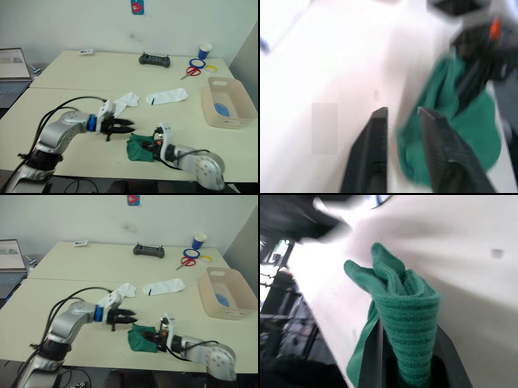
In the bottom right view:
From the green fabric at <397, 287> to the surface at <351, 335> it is fifteen centimetres.
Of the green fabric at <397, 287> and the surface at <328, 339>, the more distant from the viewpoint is the surface at <328, 339>.
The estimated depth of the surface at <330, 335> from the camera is twenty-four centimetres.
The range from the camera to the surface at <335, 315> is twenty-five centimetres.
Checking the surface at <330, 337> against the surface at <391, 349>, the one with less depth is the surface at <391, 349>.
